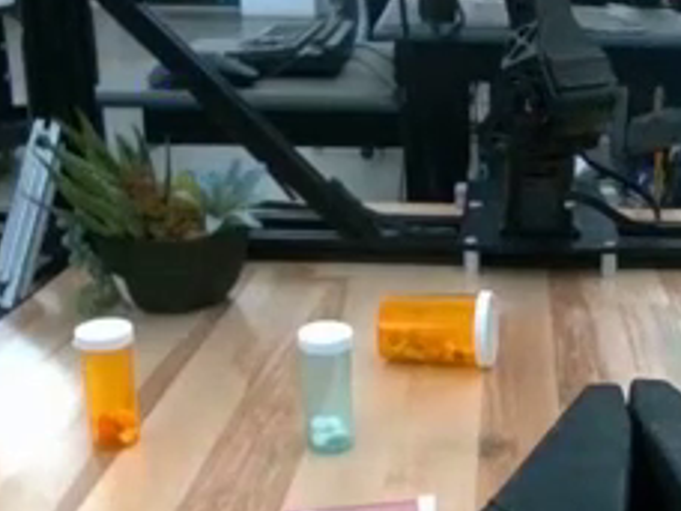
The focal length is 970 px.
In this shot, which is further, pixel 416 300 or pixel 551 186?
pixel 551 186

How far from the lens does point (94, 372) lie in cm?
53.8

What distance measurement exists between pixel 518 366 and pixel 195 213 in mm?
261

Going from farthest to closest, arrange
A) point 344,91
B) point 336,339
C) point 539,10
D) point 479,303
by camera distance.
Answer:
point 344,91 > point 539,10 > point 479,303 > point 336,339

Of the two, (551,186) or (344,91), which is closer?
(551,186)

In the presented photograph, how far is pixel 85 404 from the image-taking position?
1.965ft

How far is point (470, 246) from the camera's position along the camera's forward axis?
79.2 centimetres

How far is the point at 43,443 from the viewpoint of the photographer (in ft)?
1.83

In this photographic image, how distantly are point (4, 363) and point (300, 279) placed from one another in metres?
0.22

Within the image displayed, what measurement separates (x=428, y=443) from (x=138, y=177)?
0.30m

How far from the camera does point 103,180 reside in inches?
27.51

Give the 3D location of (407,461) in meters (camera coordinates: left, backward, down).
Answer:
(-0.037, -0.515, 0.109)

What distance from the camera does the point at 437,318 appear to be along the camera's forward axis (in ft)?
2.03

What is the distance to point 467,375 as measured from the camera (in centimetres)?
60.6

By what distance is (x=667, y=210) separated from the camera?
0.83 m

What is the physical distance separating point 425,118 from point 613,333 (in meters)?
0.58

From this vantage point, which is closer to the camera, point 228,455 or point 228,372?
point 228,455

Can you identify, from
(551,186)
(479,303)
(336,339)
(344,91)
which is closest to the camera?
(336,339)

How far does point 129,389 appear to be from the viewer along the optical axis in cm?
54.7

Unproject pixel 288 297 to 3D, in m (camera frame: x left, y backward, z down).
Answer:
(0.035, -0.739, 0.031)

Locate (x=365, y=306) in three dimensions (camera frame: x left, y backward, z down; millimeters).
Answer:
(-21, -719, 37)

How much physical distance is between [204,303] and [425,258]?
0.19 m
